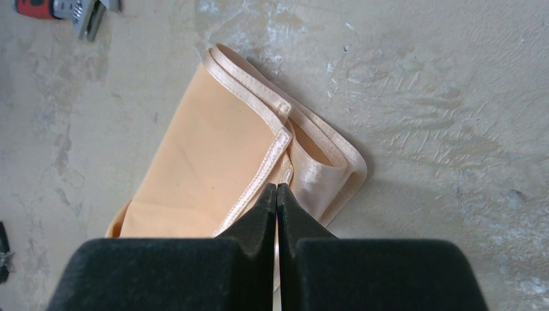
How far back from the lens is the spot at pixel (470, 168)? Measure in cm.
13.7 centimeters
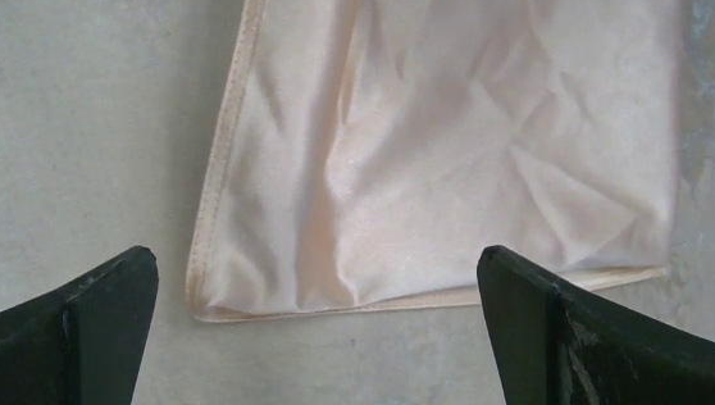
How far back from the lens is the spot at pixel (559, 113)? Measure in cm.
28.1 centimeters
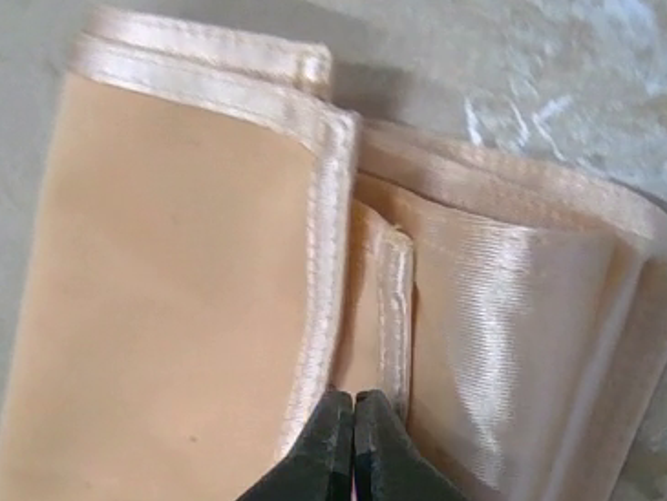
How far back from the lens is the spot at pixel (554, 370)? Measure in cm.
12.8 centimeters
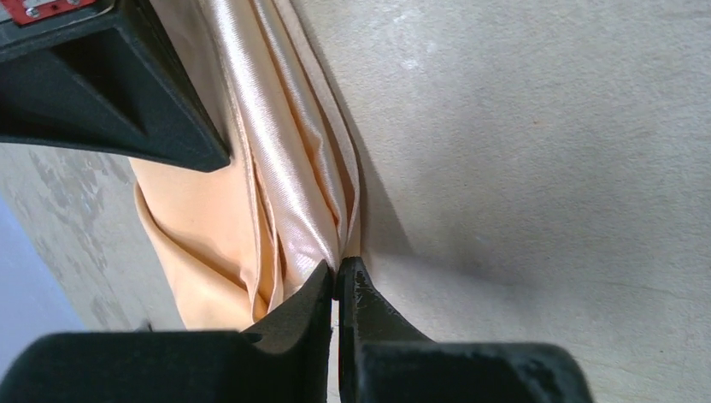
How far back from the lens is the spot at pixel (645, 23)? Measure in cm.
8.4 centimeters
